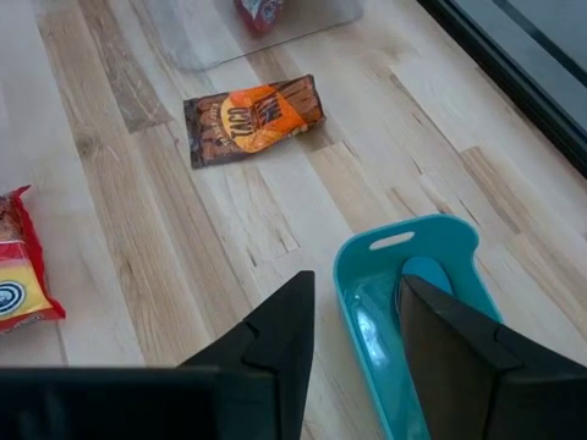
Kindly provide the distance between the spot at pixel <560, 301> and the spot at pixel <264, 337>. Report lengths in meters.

0.316 meters

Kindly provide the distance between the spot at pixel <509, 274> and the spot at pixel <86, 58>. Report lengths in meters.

0.438 meters

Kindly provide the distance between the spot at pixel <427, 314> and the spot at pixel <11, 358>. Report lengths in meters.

0.293 meters

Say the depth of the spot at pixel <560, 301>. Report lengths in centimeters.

29.6 centimeters

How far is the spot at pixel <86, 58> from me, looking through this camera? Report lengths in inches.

15.9 inches

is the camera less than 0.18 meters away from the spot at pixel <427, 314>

Yes

